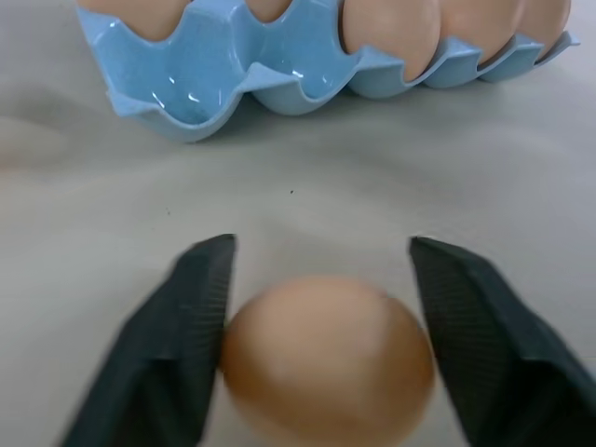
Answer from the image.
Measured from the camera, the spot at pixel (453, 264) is 0.078 meters away.
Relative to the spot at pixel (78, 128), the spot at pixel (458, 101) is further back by 0.052 meters.
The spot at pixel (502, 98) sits 0.206 meters from the camera.
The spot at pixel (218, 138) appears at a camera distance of 0.155 meters.
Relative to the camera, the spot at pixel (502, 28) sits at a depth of 0.160 meters.
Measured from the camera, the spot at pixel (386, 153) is 0.167 meters away.
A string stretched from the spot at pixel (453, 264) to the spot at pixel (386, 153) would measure 0.098 meters.
